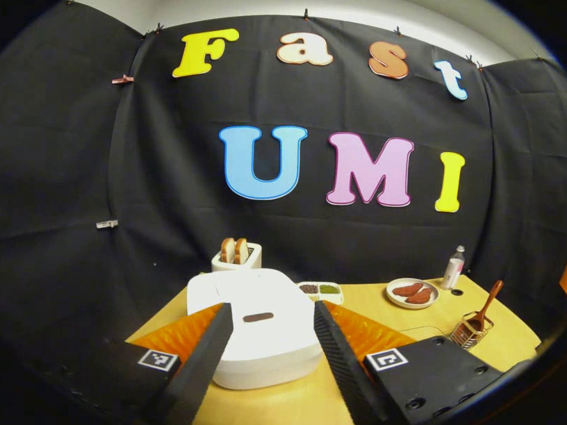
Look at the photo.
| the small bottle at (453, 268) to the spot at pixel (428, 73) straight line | 39.9in |
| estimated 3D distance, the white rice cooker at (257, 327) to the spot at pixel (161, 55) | 50.5in |
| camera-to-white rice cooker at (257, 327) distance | 12.3in |
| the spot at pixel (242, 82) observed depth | 29.0in |
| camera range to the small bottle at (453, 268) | 25.5in |
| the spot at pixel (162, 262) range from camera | 34.3in |
